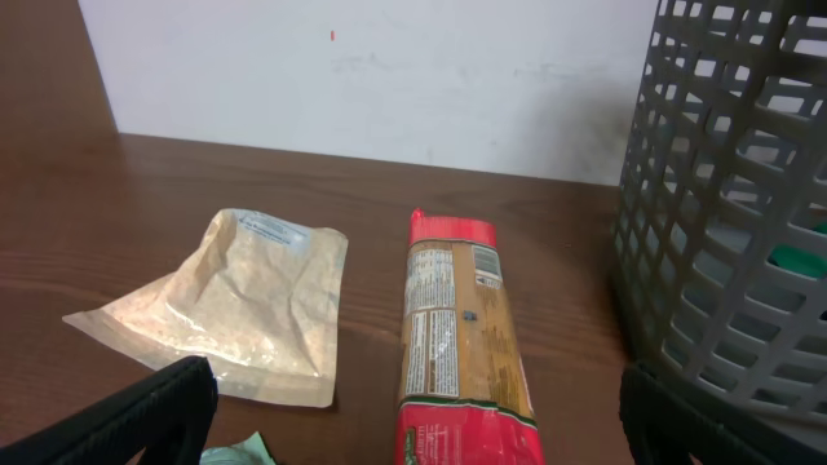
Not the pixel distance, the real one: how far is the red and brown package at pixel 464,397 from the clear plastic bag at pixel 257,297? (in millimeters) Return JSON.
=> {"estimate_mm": 172}
